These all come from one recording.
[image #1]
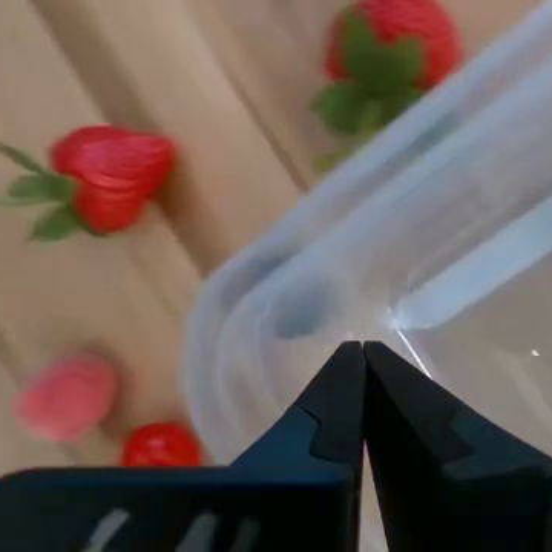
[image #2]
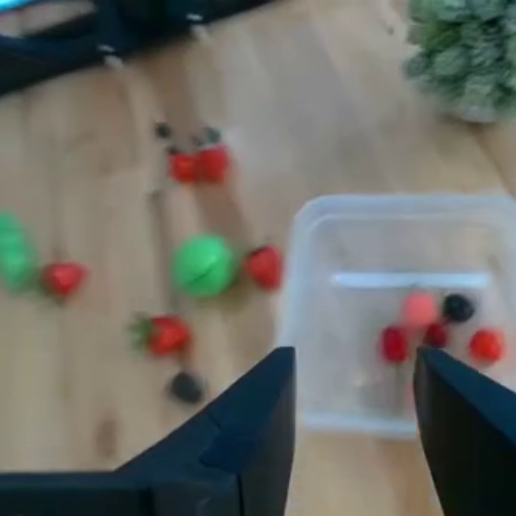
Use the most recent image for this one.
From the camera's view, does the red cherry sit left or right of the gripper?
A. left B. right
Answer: B
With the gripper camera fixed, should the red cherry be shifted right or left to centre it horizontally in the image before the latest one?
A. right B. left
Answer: A
